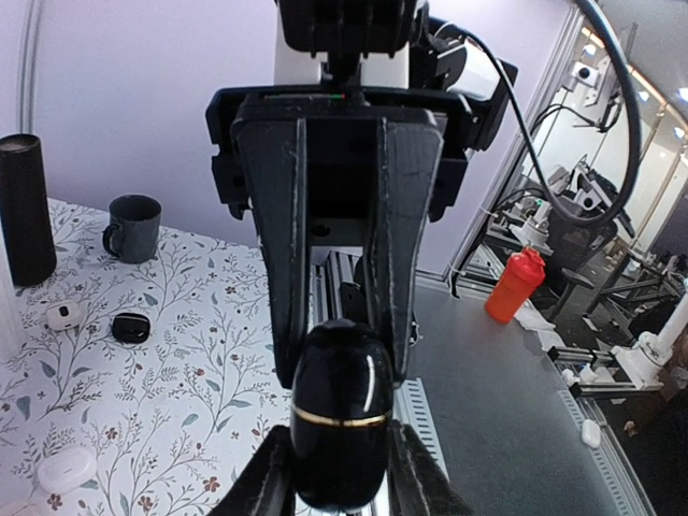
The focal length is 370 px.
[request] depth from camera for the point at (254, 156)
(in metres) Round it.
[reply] Its depth is about 0.11 metres.
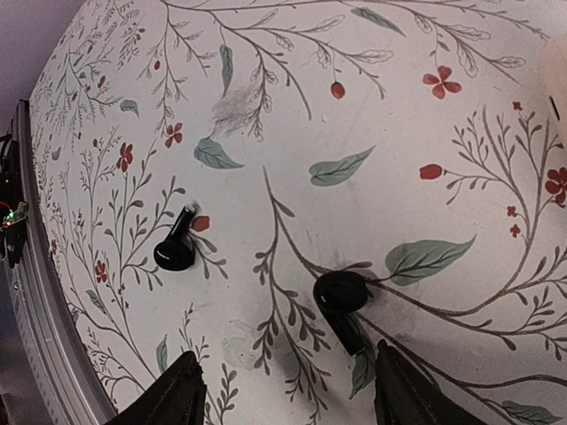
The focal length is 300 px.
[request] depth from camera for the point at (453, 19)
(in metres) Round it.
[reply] Its depth is about 0.09 metres.
